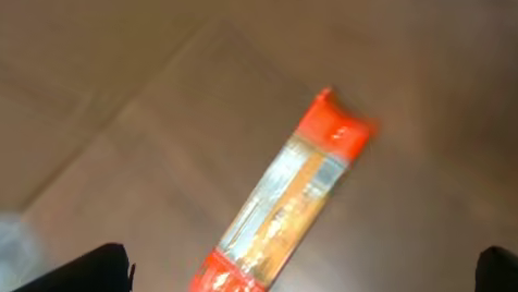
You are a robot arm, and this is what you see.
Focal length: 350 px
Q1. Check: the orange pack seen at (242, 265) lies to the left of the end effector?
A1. yes

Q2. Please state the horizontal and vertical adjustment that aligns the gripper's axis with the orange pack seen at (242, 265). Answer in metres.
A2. left by 0.073 m, down by 0.256 m

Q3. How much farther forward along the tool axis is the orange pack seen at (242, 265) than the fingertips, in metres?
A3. 0.250 m

